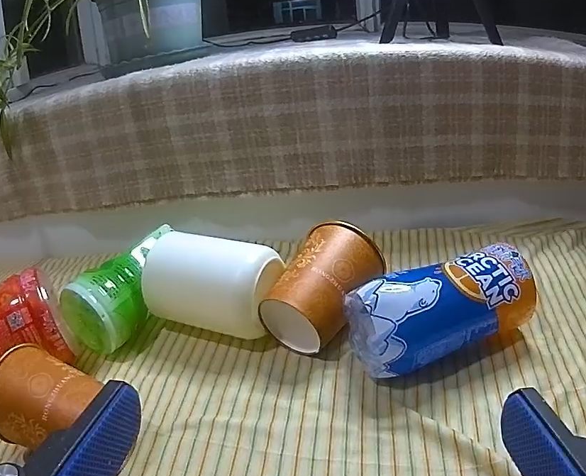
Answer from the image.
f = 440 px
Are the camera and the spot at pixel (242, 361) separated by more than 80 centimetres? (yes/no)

No.

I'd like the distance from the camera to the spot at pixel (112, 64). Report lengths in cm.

49.6 centimetres.

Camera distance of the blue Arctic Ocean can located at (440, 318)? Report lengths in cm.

25.5 centimetres.

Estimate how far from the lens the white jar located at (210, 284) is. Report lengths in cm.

30.9 centimetres.

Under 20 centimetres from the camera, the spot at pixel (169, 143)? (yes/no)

No.

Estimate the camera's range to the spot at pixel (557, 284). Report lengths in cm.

33.2 centimetres.

